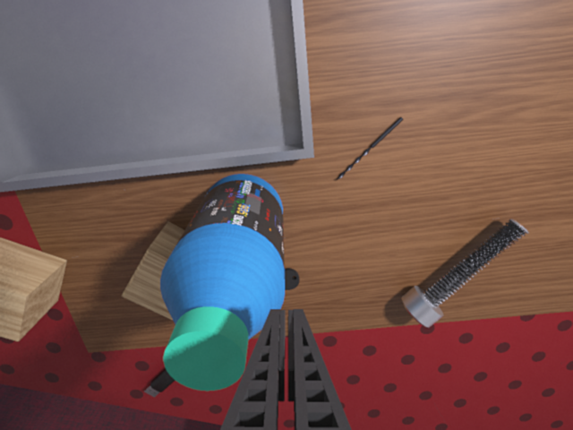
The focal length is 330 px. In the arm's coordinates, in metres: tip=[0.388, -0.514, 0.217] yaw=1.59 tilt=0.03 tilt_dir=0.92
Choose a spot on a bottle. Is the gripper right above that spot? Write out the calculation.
Bottle: pixel (223, 281)
Where the gripper would land: (282, 188)
Error right in the picture ≈ -0.026 m
Error up in the picture ≈ -0.002 m
Picture right, in the arm's axes = (cos(yaw), sin(yaw)) = (cos(1.59), sin(1.59)) = (-0.019, 1.000)
Picture up, in the arm's axes = (-sin(yaw), cos(yaw)) = (-1.000, -0.019)
Move = error right × picture right + error up × picture up = -0.026 × (-0.019, 1.000) + (-0.002) × (-1.000, -0.019) = (0.002, -0.026) m
New position = tip + move = (0.388, -0.514) + (0.002, -0.026) = (0.390, -0.540) m
Distance to move = √(0.002² + (-0.026)²) = 0.026 m
Lined up (within 0.02 m)? 0.026 ≥ 0.02, so no
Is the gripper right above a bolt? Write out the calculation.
Bolt: pixel (457, 277)
Where the gripper would land: (282, 188)
Error right in the picture ≈ 0.135 m
Error up in the picture ≈ -0.068 m
Picture right, in the arm's axes = (cos(yaw), sin(yaw)) = (cos(1.59), sin(1.59)) = (-0.019, 1.000)
Picture up, in the arm's axes = (-sin(yaw), cos(yaw)) = (-1.000, -0.019)
Move = error right × picture right + error up × picture up = 0.135 × (-0.019, 1.000) + (-0.068) × (-1.000, -0.019) = (0.065, 0.136) m
New position = tip + move = (0.388, -0.514) + (0.065, 0.136) = (0.453, -0.378) m
Distance to move = √(0.065² + 0.136²) = 0.151 m
Lined up (within 0.02 m)? 0.151 ≥ 0.02, so no
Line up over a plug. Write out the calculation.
Plug: pixel (159, 383)
Where the gripper would land: (282, 188)
Error right in the picture ≈ -0.116 m
Error up in the picture ≈ -0.190 m
Picture right, in the arm's axes = (cos(yaw), sin(yaw)) = (cos(1.59), sin(1.59)) = (-0.019, 1.000)
Picture up, in the arm's axes = (-sin(yaw), cos(yaw)) = (-1.000, -0.019)
Move = error right × picture right + error up × picture up = -0.116 × (-0.019, 1.000) + (-0.190) × (-1.000, -0.019) = (0.192, -0.112) m
New position = tip + move = (0.388, -0.514) + (0.192, -0.112) = (0.580, -0.626) m
Distance to move = √(0.192² + (-0.112)²) = 0.222 m
Already lined up (within 0.02 m)? 0.222 ≥ 0.02, so no
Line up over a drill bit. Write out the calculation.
Drill bit: pixel (372, 145)
Where the gripper would land: (282, 188)
Error right in the picture ≈ 0.063 m
Error up in the picture ≈ 0.032 m
Picture right, in the arm's axes = (cos(yaw), sin(yaw)) = (cos(1.59), sin(1.59)) = (-0.019, 1.000)
Picture up, in the arm's axes = (-sin(yaw), cos(yaw)) = (-1.000, -0.019)
Move = error right × picture right + error up × picture up = 0.063 × (-0.019, 1.000) + 0.032 × (-1.000, -0.019) = (-0.033, 0.062) m
New position = tip + move = (0.388, -0.514) + (-0.033, 0.062) = (0.355, -0.452) m
Distance to move = √((-0.033)² + 0.062²) = 0.070 m
Already lined up (within 0.02 m)? 0.070 ≥ 0.02, so no
